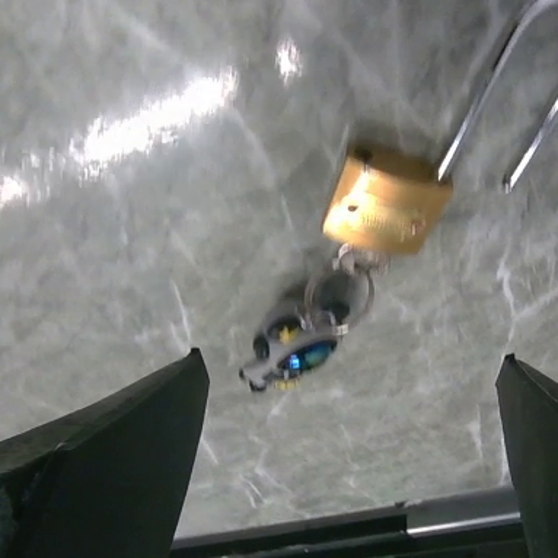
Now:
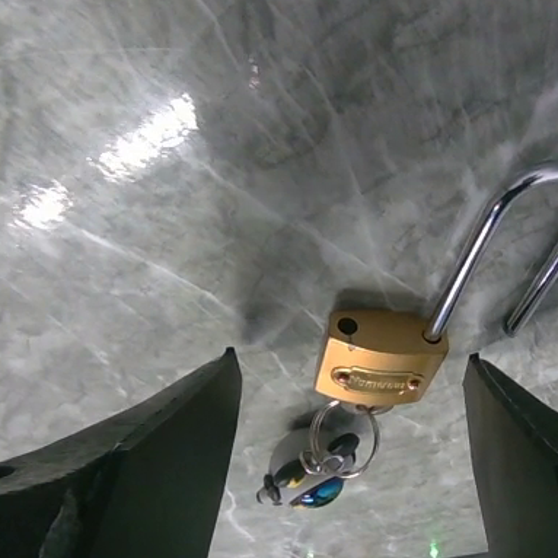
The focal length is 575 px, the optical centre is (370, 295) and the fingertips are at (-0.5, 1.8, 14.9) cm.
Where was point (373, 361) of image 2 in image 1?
[384, 189]
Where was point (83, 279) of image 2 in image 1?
[118, 81]
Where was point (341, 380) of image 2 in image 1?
[350, 215]
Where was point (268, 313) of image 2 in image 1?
[288, 145]
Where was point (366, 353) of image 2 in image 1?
[378, 179]
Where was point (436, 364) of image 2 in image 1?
[438, 208]
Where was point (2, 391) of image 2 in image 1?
[0, 226]
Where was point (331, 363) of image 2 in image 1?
[343, 191]
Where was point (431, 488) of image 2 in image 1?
[405, 398]
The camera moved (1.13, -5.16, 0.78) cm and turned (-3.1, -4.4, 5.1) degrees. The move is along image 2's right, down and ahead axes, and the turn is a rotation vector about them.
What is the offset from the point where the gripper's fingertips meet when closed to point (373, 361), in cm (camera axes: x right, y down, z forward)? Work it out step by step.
Match in image 1: (384, 189)
Lens distortion: small
Corrected for the turn = (384, 189) rotated by (3.1, 4.4, -5.1) degrees = (418, 153)
Disparity in y = 153 - 361 = -208 px
Pixels from centre = 153 - 295 = -142 px
Depth = (focal length * move down - pixels from centre * move ahead) / disparity = (575 * (-5.16) - (-142) * 0.78) / (-208) = (-2967 - (-110.76)) / (-208) = -2856.24 / (-208) = 13.7 cm
Right of the camera = (x - centre x) * depth / focal length = (373 - 370) * 13.7 / 575 = 0.1 cm
Down from the camera = (y - centre y) * depth / focal length = (361 - 295) * 13.7 / 575 = 1.6 cm
From the fingertips = (right, down, depth) - fingertips = (0.1, 1.6, 13.7) - (-0.5, 1.8, 14.9) = (0.6, -0.2, -1.2) cm
Is that point where the fingertips would close? maybe
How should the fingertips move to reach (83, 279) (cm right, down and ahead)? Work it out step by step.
Match in image 1: (118, 81)
Lens distortion: small
Corrected for the turn = (118, 81) rotated by (3.1, 4.4, -5.1) degrees = (146, 74)
Disparity in y = 74 - 279 = -205 px
Pixels from centre = 74 - 295 = -221 px
Depth = (focal length * move down - pixels from centre * move ahead) / disparity = (575 * (-5.16) - (-221) * 0.78) / (-205) = (-2967 - (-172.38)) / (-205) = -2794.62 / (-205) = 13.6 cm
Right of the camera = (x - centre x) * depth / focal length = (83 - 370) * 13.6 / 575 = -6.8 cm
Down from the camera = (y - centre y) * depth / focal length = (279 - 295) * 13.6 / 575 = -0.4 cm
From the fingertips = (right, down, depth) - fingertips = (-6.8, -0.4, 13.6) - (-0.5, 1.8, 14.9) = (-6.3, -2.2, -1.3) cm
Is that point where the fingertips would close? no
